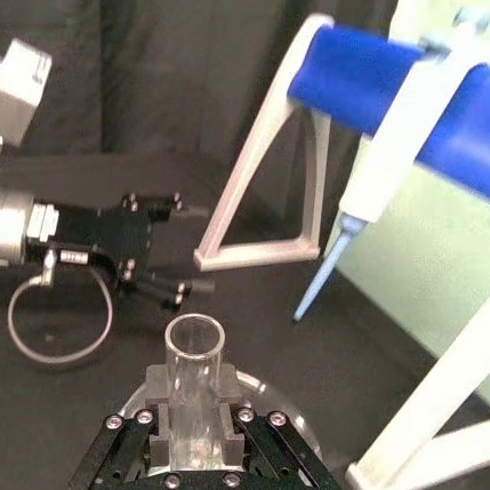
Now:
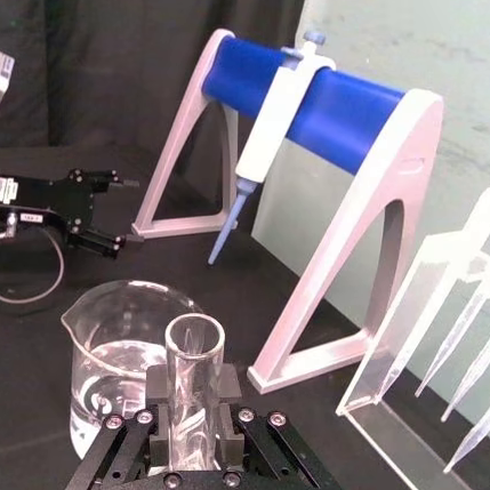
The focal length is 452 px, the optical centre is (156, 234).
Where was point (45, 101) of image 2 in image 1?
[98, 103]
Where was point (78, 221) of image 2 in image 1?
[131, 263]
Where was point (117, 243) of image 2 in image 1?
[179, 294]
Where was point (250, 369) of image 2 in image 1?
[352, 468]
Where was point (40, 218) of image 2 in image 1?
[85, 257]
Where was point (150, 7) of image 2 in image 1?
out of view
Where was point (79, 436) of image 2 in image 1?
out of view
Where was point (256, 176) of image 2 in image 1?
[369, 214]
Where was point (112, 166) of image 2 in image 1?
[173, 181]
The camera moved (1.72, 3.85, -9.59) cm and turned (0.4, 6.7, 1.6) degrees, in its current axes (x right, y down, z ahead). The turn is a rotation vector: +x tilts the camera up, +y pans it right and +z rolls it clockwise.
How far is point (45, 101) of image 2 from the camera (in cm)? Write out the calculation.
In image 1: (98, 103)
Lens distortion: small
With the camera's turn undone = (98, 103) rotated by (-0.4, -6.7, -1.6) degrees = (40, 106)
Disparity in x = 40 - 45 = -5 px, too small to triangulate
Depth ≈ 81.7 cm
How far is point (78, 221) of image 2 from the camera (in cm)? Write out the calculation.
In image 1: (131, 263)
Lens distortion: small
With the camera's turn undone = (131, 263) rotated by (-0.4, -6.7, -1.6) degrees = (78, 268)
Disparity in y = 268 - 221 = 47 px
Pixels from centre = 268 - 234 = 34 px
Depth = (focal length · move down - pixels from centre · move ahead) / disparity = (452 · 3.85 - 34 · (-9.59)) / 47 = (1740.2 - (-326.06)) / 47 = 2066.26 / 47 = 44.0 cm
